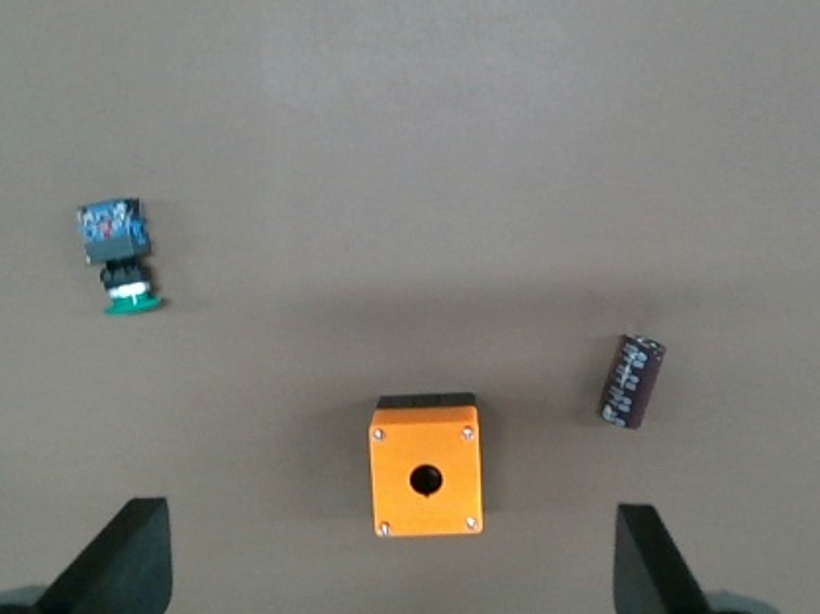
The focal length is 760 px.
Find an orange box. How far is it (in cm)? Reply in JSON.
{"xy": [426, 434], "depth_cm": 50.1}
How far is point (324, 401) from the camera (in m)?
0.56
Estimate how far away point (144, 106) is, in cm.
53.0
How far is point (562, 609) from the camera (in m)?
0.58
